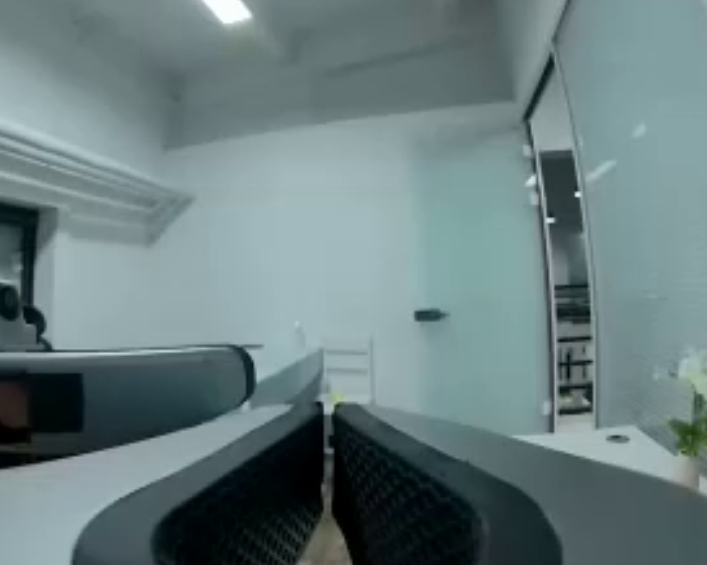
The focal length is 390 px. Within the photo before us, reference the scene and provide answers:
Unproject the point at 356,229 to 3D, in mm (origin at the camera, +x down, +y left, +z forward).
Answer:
(-368, -20, 2720)

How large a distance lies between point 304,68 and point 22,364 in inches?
129.21

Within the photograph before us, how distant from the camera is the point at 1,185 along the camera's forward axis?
5.809ft

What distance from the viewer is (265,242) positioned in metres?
2.882

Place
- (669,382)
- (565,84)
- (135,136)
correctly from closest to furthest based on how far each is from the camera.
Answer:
(669,382) → (565,84) → (135,136)

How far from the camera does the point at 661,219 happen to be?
3.179 feet

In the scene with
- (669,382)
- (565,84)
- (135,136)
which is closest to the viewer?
(669,382)

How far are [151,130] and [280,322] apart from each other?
1.983 m

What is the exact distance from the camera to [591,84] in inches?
50.11

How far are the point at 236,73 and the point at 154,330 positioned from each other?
2.345m

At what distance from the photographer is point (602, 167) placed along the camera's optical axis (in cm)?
134.1

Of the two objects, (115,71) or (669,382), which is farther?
(115,71)

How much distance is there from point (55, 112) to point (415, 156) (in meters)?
2.536

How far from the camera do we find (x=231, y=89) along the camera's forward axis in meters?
2.995

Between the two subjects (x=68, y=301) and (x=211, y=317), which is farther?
(x=211, y=317)

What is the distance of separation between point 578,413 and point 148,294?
3620 mm

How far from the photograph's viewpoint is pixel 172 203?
10.120 ft

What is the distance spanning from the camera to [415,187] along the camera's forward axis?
2614 mm

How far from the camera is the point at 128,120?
104.87 inches

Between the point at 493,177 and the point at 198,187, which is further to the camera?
the point at 198,187

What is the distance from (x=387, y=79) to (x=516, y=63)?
0.963m

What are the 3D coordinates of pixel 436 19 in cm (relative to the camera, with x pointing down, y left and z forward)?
(-203.4, -69.1, 260.6)

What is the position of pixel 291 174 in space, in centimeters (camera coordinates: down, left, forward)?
(-80.5, 46.9, 283.7)
